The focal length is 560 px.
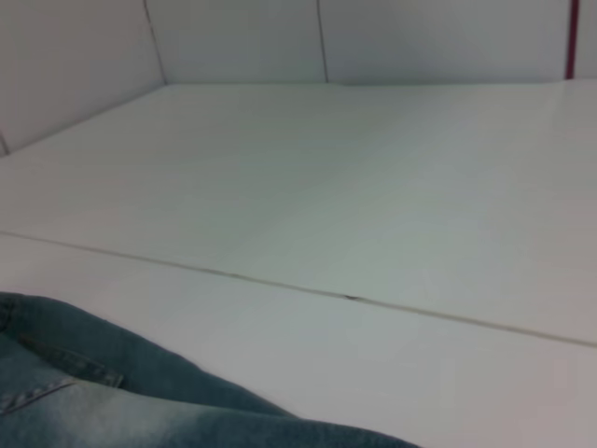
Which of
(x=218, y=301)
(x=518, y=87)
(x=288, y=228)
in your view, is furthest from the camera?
(x=518, y=87)

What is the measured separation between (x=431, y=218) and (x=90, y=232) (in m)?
0.355

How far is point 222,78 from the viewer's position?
1096mm

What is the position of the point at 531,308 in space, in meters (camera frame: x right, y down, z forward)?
(0.155, 0.057, 0.388)

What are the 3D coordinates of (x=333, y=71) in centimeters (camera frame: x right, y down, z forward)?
(5.0, -26.5, 97.3)

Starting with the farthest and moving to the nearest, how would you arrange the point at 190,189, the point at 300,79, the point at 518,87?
the point at 300,79 > the point at 518,87 > the point at 190,189

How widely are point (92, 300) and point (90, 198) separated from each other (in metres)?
0.247

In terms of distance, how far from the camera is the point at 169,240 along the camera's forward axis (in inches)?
22.15

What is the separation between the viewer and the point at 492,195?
0.546 meters

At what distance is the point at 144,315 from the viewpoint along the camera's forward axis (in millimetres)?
451

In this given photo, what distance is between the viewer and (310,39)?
962 mm

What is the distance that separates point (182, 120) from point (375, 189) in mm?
460

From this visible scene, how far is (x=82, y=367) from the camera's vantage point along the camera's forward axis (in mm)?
389

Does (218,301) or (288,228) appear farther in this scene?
(288,228)

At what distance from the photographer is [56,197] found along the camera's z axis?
0.713 metres

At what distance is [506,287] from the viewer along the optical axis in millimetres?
414

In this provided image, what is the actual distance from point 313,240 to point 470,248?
139 mm

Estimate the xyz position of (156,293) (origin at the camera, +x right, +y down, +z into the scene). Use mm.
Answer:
(-125, 57, 476)

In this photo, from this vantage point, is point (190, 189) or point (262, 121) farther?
point (262, 121)

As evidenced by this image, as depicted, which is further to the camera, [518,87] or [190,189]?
[518,87]

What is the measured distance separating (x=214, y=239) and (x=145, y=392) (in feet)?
0.696

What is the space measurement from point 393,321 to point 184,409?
0.153 meters

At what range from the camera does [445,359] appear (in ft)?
1.167
